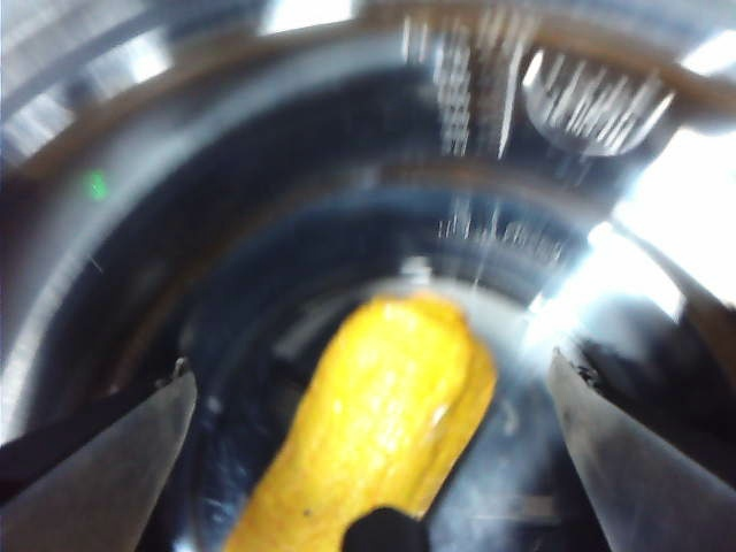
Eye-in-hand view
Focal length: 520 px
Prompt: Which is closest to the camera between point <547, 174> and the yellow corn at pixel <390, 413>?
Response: The yellow corn at pixel <390, 413>

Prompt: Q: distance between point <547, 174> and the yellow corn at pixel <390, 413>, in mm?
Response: Roughly 78 mm

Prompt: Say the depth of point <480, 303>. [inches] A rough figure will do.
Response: Roughly 7 in

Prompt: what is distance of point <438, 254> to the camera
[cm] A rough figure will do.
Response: Roughly 17 cm

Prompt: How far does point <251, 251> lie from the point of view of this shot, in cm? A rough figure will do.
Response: Roughly 16 cm

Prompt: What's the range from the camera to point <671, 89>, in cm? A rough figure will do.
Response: Roughly 11 cm

